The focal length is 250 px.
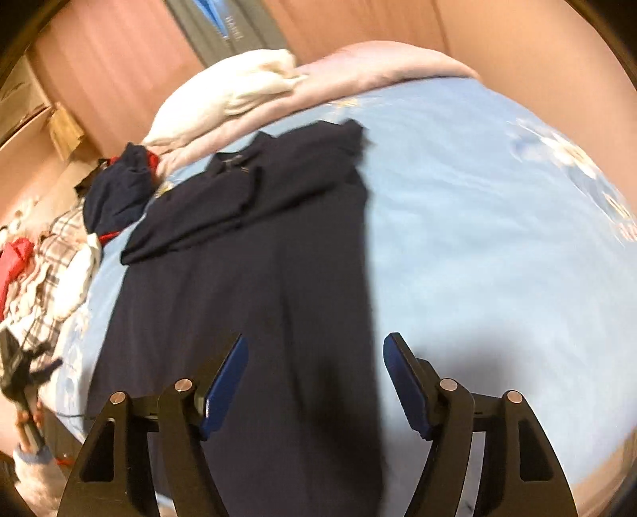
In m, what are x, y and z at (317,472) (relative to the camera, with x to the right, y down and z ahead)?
(0.000, 0.141, 0.133)

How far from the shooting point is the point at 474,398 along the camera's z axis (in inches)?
2.69

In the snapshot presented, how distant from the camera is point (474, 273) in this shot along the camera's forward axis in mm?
180

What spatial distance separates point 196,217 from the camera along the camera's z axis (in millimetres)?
345

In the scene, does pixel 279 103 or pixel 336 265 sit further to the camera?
pixel 279 103

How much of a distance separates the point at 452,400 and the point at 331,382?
0.119 meters

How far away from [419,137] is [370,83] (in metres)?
0.371

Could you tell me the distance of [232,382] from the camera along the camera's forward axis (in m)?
0.089

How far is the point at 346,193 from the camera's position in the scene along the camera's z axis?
274mm

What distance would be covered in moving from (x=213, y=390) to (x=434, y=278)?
7.21 inches

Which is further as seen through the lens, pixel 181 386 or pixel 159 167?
pixel 159 167

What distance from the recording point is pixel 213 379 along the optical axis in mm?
77

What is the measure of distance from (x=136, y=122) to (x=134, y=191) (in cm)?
78.3

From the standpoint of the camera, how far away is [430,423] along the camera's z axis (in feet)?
0.199

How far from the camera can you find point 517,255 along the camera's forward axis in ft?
0.546

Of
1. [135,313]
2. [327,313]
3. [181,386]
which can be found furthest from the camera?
[135,313]

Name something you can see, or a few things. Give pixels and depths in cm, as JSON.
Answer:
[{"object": "white pillow", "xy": [231, 96], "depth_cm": 49.9}, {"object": "pink quilt", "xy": [358, 68], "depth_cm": 49.9}]

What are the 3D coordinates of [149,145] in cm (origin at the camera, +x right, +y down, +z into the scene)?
(-56.0, -42.7, 60.2)
